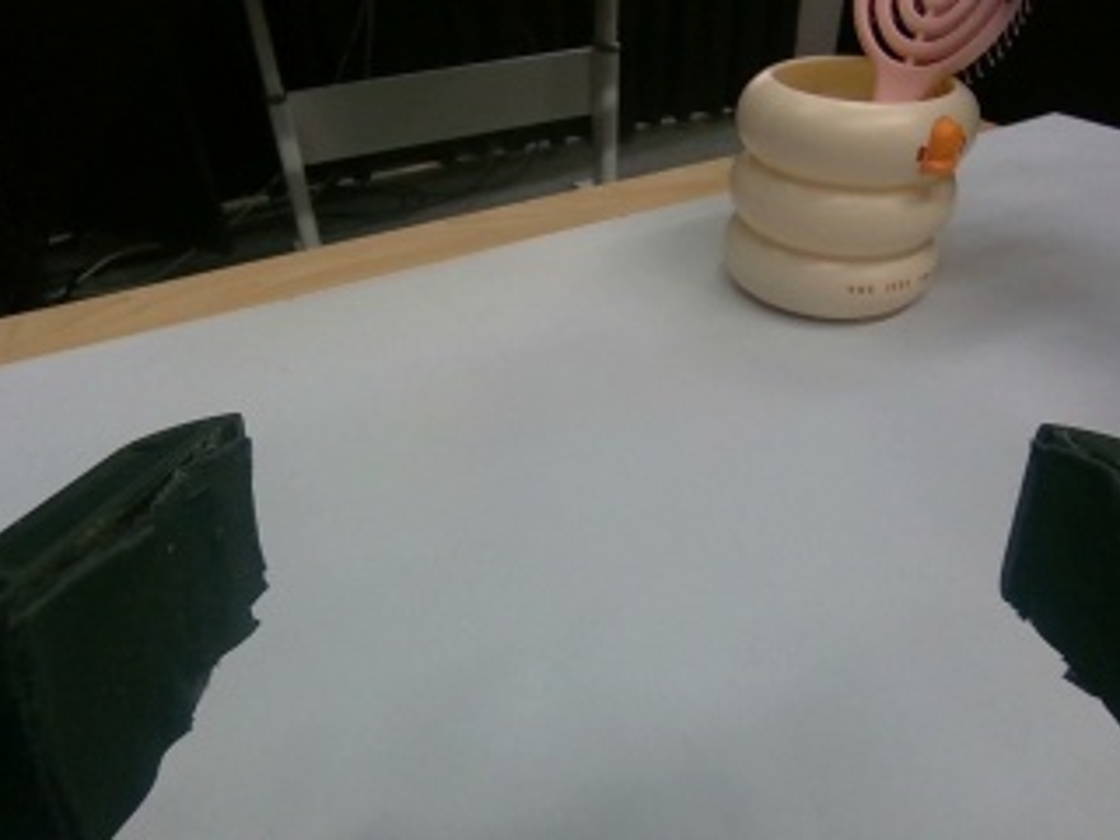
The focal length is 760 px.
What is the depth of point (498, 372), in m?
0.335
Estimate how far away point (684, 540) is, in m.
0.255
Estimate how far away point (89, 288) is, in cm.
170.8
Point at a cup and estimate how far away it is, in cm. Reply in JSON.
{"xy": [845, 166], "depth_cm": 31.1}
